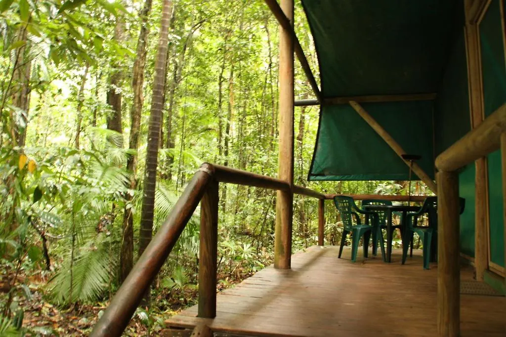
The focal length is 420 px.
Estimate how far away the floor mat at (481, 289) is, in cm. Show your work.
Edges: (460, 291), (502, 294)
Actual size ~ 33.8 cm
Apparent size = sqrt((502 - 460)**2 + (294 - 291)**2) = 42 px
Distance = focal length * actual size / apparent size = 420 * 33.8 / 42 = 338.0 cm
